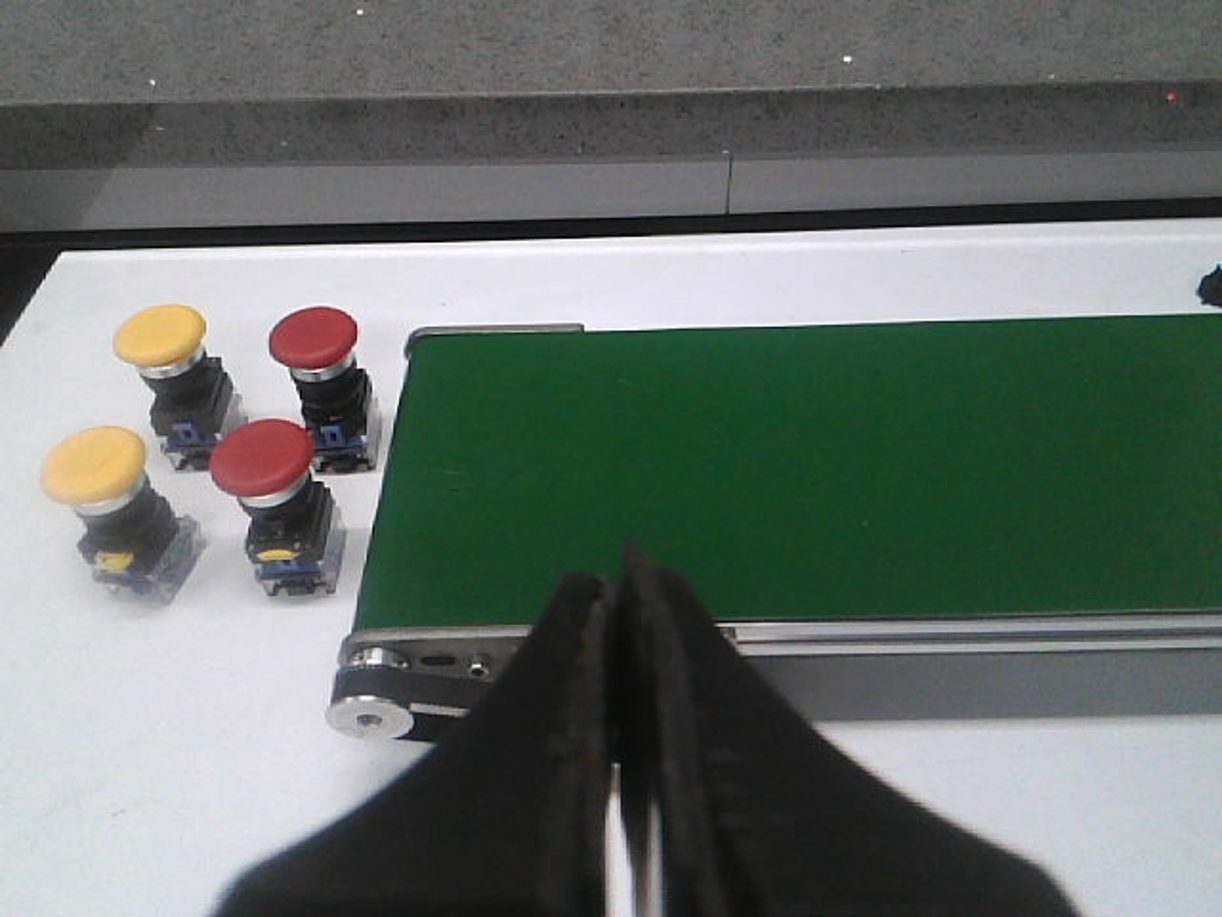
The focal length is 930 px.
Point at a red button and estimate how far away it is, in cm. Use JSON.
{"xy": [312, 339], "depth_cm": 41.0}
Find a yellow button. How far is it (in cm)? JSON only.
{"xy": [96, 467], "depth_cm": 36.0}
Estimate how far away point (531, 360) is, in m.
0.41
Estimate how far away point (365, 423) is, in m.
0.45
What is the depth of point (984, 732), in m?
0.36
